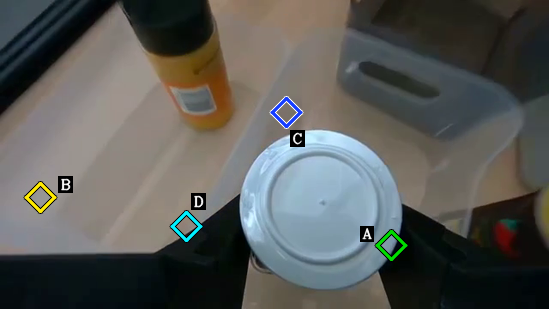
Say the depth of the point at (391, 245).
73 millimetres.

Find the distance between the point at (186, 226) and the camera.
210 millimetres.

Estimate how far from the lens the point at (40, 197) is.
216 millimetres.

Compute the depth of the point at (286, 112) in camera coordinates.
247 millimetres.

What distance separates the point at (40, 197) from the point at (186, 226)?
119 millimetres.

